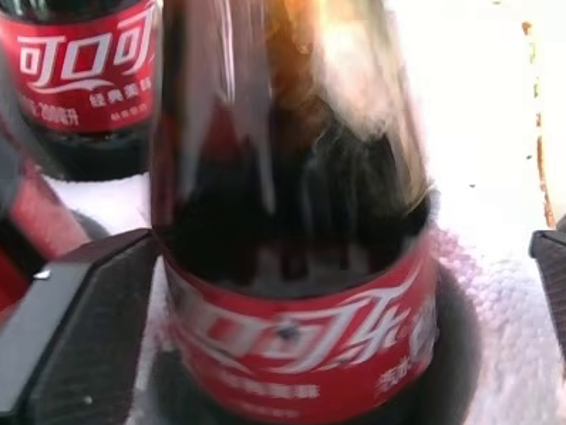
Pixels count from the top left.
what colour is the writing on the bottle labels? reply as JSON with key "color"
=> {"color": "white"}
From where the camera stands, is pixel (117,2) or pixel (337,117) closer?
=> pixel (337,117)
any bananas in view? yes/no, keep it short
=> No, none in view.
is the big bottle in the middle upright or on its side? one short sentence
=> The bottle in the middle is upright.
Work out how far the seated bottle located at (295,330) is from the camera's viewpoint. In metres, please.
=> 0.080
